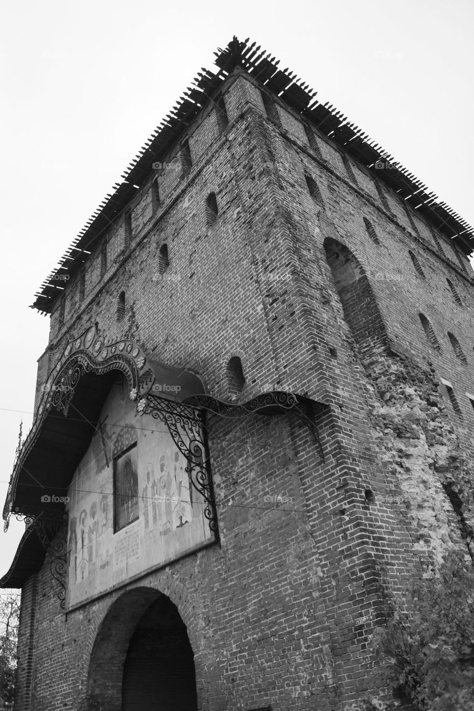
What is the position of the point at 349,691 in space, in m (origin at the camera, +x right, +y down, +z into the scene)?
(1.30, 3.87, 6.36)

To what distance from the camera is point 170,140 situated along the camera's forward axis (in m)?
15.1

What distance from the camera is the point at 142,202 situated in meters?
15.8

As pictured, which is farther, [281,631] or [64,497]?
[64,497]

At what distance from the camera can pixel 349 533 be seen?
22.8ft

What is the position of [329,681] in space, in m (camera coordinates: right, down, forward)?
(1.10, 3.90, 6.60)

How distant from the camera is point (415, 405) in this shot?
31.0ft

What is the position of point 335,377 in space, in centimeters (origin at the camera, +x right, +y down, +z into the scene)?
(148, 33, 835)

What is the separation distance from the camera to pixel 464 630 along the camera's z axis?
5.35 m

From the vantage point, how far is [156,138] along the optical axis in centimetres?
1513

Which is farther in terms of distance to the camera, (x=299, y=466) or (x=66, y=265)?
(x=66, y=265)

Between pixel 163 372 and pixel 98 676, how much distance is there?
677 cm

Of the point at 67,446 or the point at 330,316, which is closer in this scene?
the point at 330,316

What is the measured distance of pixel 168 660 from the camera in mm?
12875

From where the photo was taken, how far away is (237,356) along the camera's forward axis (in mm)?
9750

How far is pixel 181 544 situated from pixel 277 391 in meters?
3.65

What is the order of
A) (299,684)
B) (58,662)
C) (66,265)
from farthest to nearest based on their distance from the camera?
(66,265)
(58,662)
(299,684)

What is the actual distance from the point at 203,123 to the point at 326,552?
1114 cm

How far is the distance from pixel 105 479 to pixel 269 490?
5.81 meters

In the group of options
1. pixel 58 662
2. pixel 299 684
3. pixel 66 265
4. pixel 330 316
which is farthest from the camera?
pixel 66 265

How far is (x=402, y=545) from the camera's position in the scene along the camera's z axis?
735cm

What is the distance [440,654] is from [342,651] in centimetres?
162

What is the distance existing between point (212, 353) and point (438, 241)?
36.3ft
